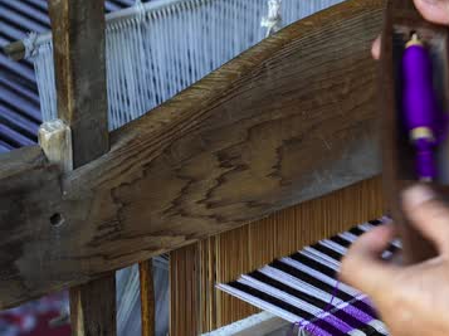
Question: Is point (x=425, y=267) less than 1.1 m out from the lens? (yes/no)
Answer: No.

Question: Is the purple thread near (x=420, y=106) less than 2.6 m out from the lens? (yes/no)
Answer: Yes.

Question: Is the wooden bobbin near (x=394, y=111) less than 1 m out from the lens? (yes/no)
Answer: No.

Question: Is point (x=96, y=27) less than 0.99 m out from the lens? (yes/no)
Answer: No.

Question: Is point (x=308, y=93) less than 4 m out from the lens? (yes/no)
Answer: Yes.

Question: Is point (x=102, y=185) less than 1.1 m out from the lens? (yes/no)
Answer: No.

